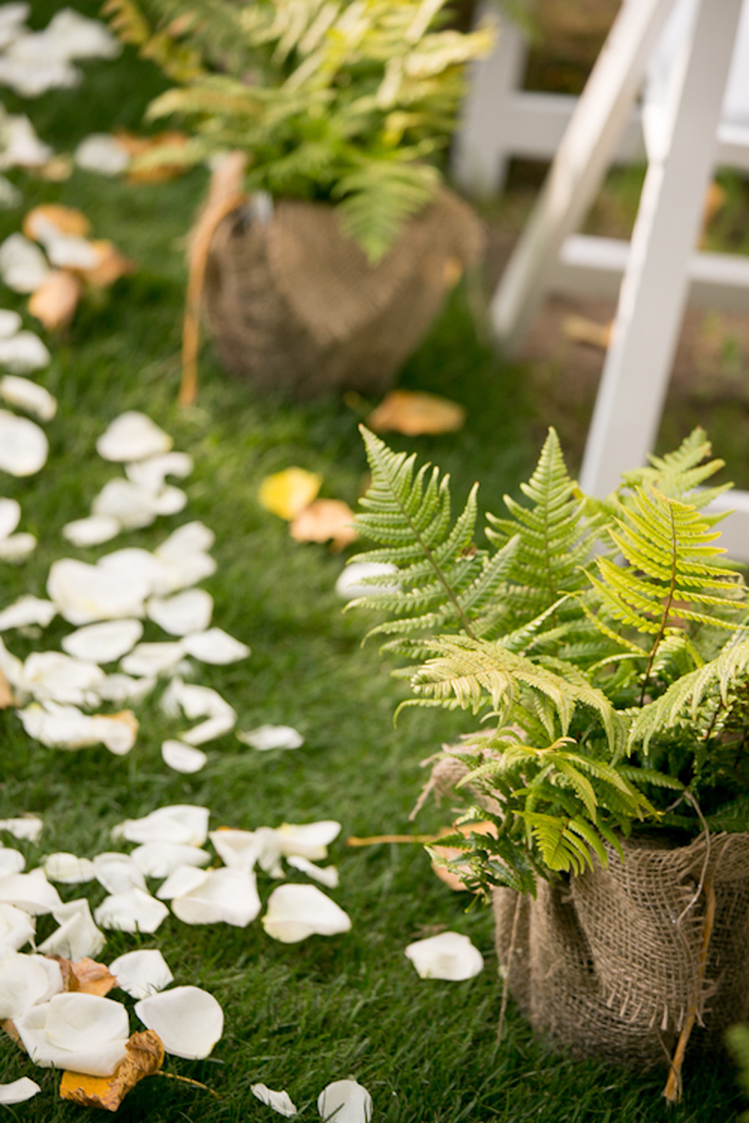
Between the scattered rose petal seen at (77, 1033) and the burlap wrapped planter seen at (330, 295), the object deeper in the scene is the burlap wrapped planter.
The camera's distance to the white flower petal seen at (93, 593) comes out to 1014 mm.
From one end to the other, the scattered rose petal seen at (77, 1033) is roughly 49 mm.
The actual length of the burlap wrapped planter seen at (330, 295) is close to 189 mm.
